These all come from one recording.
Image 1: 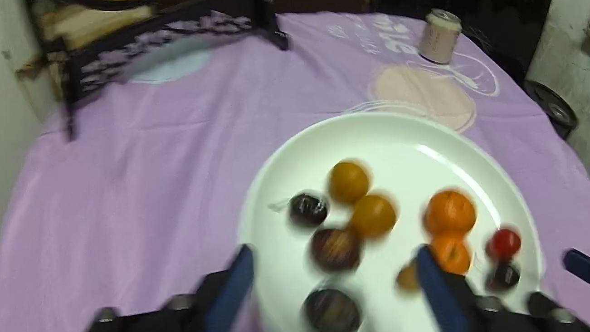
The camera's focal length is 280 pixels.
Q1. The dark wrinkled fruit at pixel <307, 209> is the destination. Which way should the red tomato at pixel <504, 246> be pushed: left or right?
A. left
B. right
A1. A. left

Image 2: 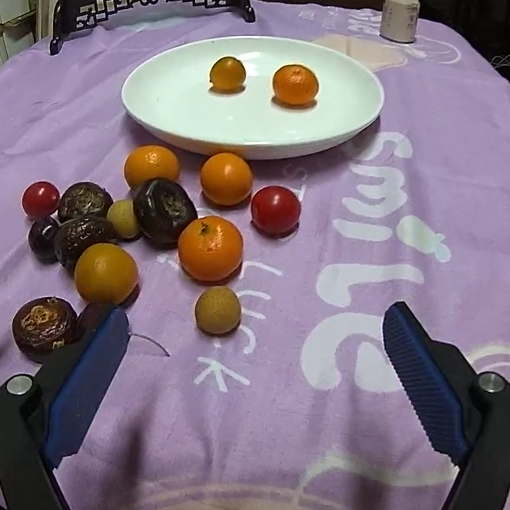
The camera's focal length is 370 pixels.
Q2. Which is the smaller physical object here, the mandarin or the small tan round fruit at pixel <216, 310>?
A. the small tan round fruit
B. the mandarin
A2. A. the small tan round fruit

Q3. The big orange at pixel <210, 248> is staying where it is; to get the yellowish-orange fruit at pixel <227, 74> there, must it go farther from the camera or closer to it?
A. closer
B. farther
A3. A. closer

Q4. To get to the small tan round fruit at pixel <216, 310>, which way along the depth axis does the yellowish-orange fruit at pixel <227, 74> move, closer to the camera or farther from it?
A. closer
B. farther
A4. A. closer

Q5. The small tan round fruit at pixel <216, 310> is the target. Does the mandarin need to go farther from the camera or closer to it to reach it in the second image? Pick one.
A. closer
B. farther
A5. A. closer

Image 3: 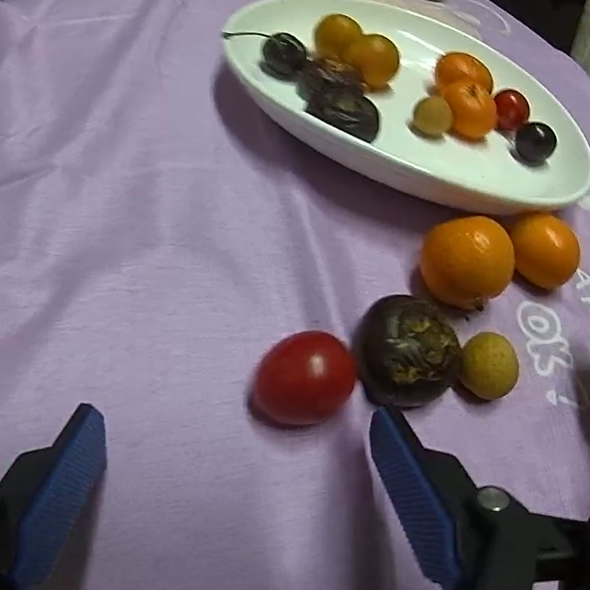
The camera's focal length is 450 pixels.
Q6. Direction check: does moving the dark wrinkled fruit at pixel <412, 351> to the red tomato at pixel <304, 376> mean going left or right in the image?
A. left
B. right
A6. A. left

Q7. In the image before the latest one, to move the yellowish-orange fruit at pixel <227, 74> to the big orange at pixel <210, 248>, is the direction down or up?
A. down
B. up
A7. A. down

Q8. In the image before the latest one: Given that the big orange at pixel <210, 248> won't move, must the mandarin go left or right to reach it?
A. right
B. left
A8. B. left

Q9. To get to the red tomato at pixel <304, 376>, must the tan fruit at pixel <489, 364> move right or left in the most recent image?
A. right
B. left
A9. B. left

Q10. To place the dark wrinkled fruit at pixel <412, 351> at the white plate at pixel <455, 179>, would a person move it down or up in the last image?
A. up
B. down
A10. A. up

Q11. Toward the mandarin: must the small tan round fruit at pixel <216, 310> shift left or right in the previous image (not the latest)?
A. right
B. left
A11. A. right

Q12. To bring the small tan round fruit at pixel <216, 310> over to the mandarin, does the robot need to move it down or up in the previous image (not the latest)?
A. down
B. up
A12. B. up

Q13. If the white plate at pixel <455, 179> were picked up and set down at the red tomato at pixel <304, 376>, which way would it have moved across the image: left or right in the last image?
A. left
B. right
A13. A. left

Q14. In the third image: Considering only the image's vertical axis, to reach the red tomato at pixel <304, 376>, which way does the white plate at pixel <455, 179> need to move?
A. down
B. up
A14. A. down

